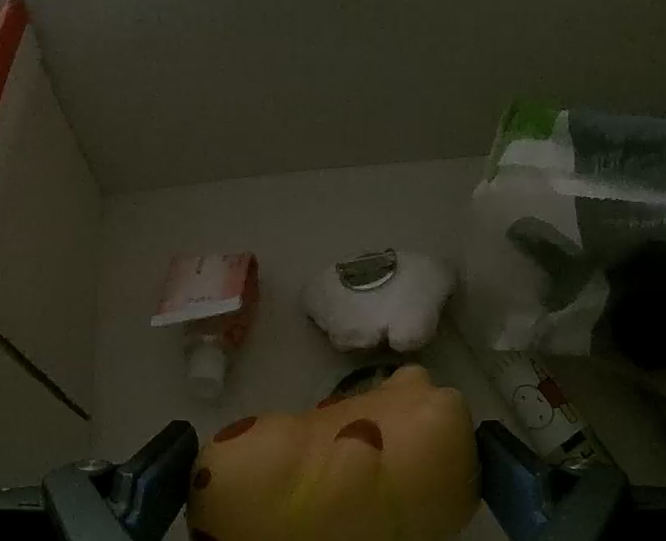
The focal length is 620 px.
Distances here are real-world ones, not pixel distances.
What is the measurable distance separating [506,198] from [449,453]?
7.3cm

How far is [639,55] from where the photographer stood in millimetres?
214

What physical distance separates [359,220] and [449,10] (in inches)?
3.49

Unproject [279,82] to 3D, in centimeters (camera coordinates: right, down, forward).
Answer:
(-1.9, -6.7, 21.6)

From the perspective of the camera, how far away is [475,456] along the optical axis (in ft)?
0.45

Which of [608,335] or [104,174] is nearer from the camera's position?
[608,335]

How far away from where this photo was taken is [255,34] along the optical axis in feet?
0.65

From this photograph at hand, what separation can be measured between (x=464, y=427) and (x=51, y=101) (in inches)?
6.68

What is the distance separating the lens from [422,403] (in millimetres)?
137

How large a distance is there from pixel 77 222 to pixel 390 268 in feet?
0.37

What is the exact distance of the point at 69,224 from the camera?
20.6 cm

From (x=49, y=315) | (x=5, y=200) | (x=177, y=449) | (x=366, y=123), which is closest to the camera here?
(x=177, y=449)

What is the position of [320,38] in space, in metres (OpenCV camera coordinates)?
(-0.004, -0.079, 0.202)

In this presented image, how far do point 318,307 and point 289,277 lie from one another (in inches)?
1.42

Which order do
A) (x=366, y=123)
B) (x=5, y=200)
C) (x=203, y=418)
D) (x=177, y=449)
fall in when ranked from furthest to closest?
(x=366, y=123)
(x=203, y=418)
(x=5, y=200)
(x=177, y=449)

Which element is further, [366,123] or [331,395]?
[366,123]

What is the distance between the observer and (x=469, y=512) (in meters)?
0.13

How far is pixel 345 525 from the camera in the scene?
0.404 feet

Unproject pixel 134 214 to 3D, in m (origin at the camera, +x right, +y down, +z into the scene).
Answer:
(-0.082, -0.023, 0.247)

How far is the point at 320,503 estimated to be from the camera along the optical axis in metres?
0.12

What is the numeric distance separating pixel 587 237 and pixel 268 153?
0.14 m

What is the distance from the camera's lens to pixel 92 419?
204 millimetres

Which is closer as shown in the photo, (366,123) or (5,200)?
(5,200)
